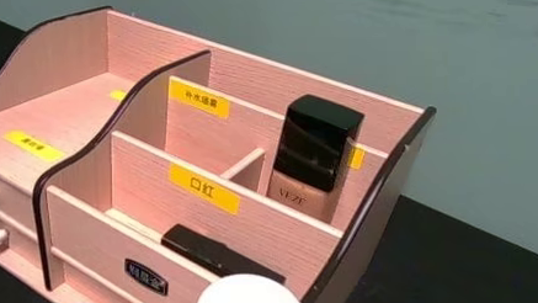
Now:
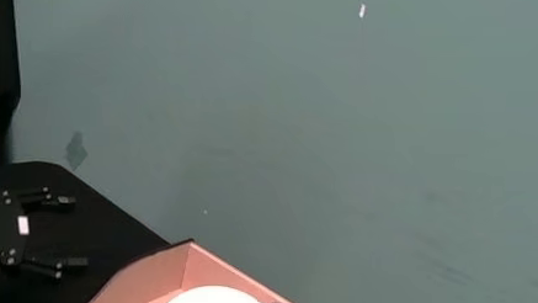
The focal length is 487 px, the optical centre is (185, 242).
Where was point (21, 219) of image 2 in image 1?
out of view
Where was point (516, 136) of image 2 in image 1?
out of view
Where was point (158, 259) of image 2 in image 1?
[70, 26]
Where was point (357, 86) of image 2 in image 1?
out of view
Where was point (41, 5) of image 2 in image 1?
out of view
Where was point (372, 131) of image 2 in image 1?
out of view
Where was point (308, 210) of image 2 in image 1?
out of view
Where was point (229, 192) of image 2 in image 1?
out of view
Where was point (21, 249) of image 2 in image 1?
out of view
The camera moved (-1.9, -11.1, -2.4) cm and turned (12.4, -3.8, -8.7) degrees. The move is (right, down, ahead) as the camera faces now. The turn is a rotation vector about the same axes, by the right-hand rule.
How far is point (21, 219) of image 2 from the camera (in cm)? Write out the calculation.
In image 1: out of view, so can't triangulate
Depth by eye ≈ 44.7 cm
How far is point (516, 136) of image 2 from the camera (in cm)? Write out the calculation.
In image 1: out of view, so can't triangulate
Depth by eye ≈ 39.6 cm
